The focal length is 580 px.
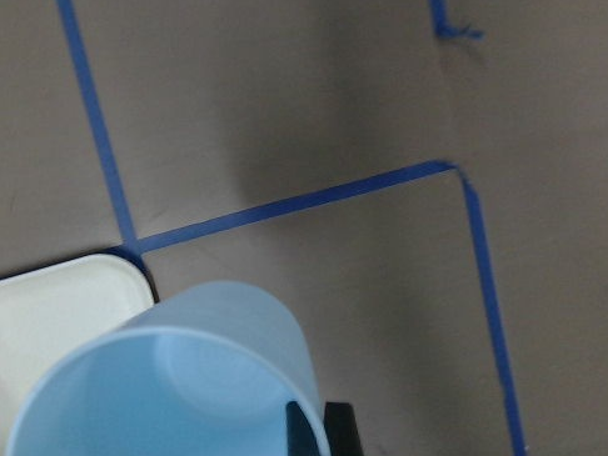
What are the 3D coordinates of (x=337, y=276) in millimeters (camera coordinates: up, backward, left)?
(-36, -426, -24)

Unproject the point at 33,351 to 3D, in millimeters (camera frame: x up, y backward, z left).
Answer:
(-89, -408, 194)

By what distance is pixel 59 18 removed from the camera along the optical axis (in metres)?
0.38

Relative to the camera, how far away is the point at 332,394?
0.44 meters

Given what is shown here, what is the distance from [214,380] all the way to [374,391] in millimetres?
255

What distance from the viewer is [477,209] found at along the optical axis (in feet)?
1.41

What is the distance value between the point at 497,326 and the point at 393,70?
205 millimetres

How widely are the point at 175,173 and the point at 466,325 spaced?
242mm

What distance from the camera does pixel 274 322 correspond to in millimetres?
170

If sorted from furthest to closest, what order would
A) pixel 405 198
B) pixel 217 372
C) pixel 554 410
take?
pixel 554 410 > pixel 405 198 > pixel 217 372

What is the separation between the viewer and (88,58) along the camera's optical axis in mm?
389

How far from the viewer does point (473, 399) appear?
448 mm

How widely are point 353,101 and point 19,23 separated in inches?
9.15

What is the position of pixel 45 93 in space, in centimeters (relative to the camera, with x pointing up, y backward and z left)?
(9.2, -38.9, 17.6)

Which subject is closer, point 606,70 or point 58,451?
point 58,451

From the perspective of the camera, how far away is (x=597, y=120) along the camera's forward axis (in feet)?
1.42

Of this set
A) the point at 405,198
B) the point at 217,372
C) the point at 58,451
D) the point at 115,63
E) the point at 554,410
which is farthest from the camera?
the point at 554,410

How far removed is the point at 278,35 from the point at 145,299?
206 mm

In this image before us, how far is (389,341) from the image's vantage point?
43.6 centimetres

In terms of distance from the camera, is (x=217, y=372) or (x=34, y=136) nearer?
(x=217, y=372)

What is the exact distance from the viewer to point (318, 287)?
0.42 metres

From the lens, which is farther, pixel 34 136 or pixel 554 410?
pixel 554 410

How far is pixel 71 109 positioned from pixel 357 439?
33.4 cm
